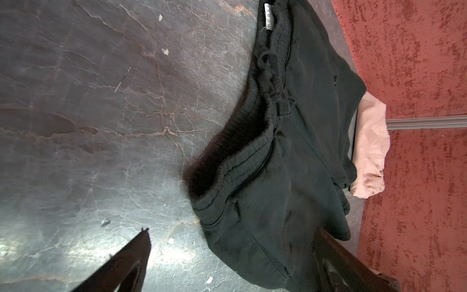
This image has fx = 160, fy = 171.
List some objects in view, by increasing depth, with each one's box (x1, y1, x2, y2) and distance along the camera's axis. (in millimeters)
- black drawstring shorts: [189, 0, 366, 292], 224 mm
- light pink cloth: [350, 92, 390, 199], 596 mm

